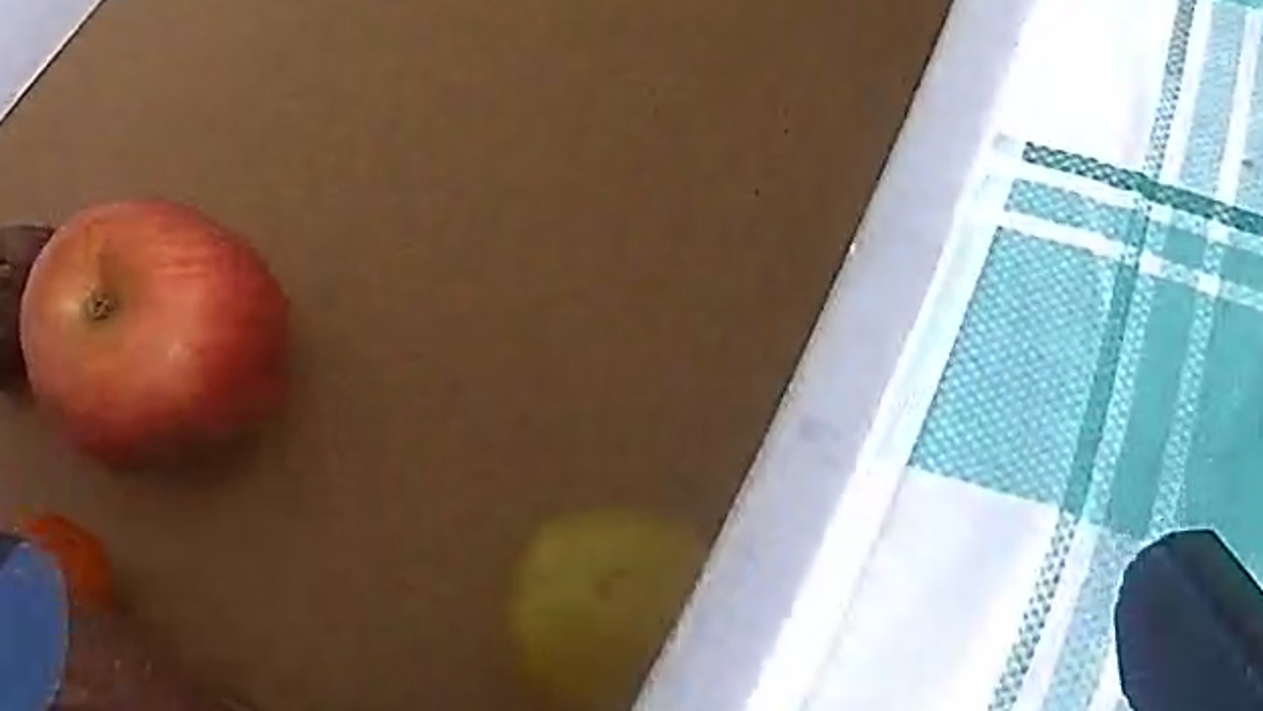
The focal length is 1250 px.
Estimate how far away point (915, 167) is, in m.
0.205
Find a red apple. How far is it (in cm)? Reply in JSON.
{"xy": [154, 319], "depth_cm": 27.0}
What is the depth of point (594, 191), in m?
0.328
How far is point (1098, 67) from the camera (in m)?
0.334
